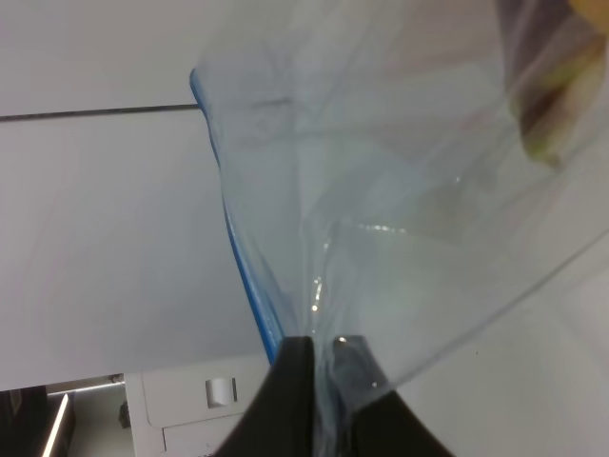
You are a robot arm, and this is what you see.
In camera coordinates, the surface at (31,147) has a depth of 0.723 meters.
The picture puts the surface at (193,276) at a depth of 0.830 meters.
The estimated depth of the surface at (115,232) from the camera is 0.776 meters.
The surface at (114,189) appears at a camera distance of 0.748 meters.
